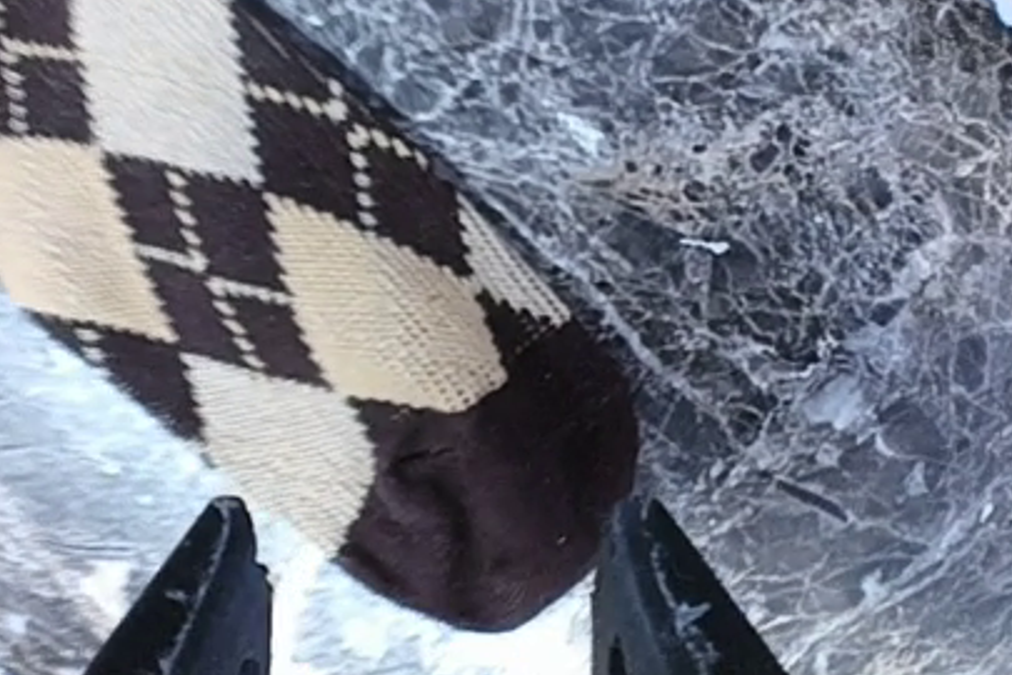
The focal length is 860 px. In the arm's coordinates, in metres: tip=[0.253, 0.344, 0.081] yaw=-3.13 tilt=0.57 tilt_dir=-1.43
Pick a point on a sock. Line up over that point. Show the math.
Sock: at (81, 116)
Spot straight below the gripper: (469, 408)
Gap right in the picture ≈ -0.072 m
Gap up in the picture ≈ 0.051 m
Picture right, in the arm's axes = (cos(yaw), sin(yaw)) = (cos(-3.13), sin(-3.13)) = (-1.000, -0.012)
Picture up, in the arm's axes = (-sin(yaw), cos(yaw)) = (0.012, -1.000)
Move = gap right × picture right + gap up × picture up = -0.072 × (-1.000, -0.012) + 0.051 × (0.012, -1.000) = (0.073, -0.050) m
Target = tip + move = (0.253, 0.344) + (0.073, -0.050) = (0.326, 0.294) m
Distance to move = √(0.073² + (-0.050)²) = 0.088 m
Lined up already (within 0.02 m)? 0.088 ≥ 0.02, so no
